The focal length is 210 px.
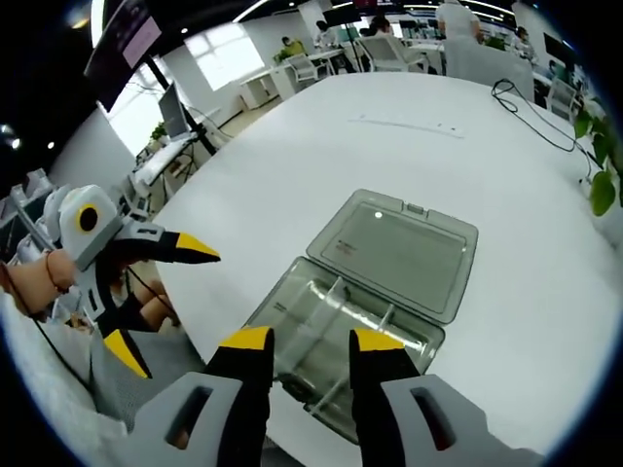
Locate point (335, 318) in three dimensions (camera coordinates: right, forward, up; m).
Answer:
(0.025, 0.209, -0.087)

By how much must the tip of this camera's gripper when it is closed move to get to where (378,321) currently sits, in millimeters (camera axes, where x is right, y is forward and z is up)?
(63, 66, -24)

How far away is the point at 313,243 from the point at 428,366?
16.8 centimetres

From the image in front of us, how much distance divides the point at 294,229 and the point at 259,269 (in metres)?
0.08

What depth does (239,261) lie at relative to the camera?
12.06 inches

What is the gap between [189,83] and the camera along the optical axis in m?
2.91

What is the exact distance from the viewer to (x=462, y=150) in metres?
0.28

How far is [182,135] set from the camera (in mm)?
644

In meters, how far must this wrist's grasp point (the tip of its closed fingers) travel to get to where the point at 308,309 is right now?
0.10

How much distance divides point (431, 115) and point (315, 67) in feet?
10.42

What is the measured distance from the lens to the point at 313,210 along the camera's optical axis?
0.31 metres

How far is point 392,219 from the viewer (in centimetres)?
22.9

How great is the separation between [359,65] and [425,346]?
400.8cm

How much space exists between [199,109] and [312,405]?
507.9cm

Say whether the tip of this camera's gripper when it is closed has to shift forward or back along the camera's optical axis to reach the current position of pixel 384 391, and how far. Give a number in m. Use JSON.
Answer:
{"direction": "back", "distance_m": 0.073}

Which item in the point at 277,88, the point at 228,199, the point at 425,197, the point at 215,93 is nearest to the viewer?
the point at 425,197

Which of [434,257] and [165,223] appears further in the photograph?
[165,223]

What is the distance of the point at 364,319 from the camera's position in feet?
0.65

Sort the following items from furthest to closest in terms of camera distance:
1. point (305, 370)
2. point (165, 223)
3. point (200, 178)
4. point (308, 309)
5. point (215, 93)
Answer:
point (215, 93) > point (200, 178) > point (165, 223) > point (308, 309) > point (305, 370)

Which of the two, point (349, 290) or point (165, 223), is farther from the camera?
point (165, 223)

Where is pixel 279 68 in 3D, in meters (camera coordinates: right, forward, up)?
(-0.565, 2.651, 2.946)

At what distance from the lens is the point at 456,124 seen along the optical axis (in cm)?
33.2

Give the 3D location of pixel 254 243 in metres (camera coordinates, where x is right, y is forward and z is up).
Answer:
(-0.091, 0.317, -0.009)

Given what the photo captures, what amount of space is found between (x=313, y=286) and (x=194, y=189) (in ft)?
1.71

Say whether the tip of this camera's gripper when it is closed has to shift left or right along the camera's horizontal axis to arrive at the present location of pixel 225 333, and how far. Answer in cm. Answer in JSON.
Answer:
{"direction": "left", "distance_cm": 12.2}

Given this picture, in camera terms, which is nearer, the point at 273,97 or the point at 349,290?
the point at 349,290

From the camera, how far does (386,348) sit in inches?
3.14
